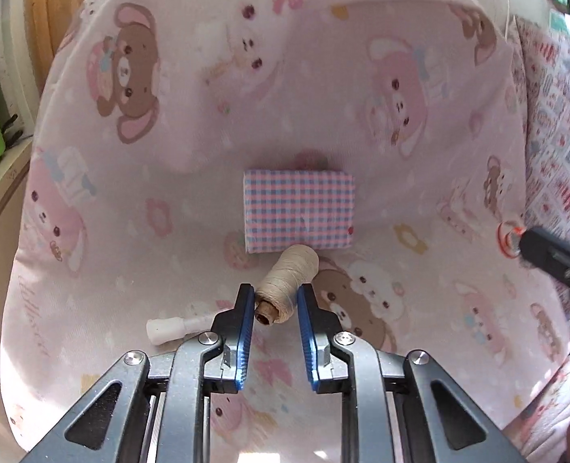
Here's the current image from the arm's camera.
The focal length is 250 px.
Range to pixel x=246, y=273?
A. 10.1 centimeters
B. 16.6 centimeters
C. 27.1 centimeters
B. 16.6 centimeters
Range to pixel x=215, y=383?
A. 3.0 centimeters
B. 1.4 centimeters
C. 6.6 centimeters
C. 6.6 centimeters
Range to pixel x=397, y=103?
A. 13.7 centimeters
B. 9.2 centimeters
A. 13.7 centimeters
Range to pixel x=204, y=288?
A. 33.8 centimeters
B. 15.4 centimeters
B. 15.4 centimeters
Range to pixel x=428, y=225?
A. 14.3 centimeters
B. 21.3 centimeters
B. 21.3 centimeters
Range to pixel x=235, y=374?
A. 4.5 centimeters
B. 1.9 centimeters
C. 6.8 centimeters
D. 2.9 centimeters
C. 6.8 centimeters
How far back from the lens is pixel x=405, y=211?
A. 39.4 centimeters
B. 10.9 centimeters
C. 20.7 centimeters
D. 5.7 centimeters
C. 20.7 centimeters
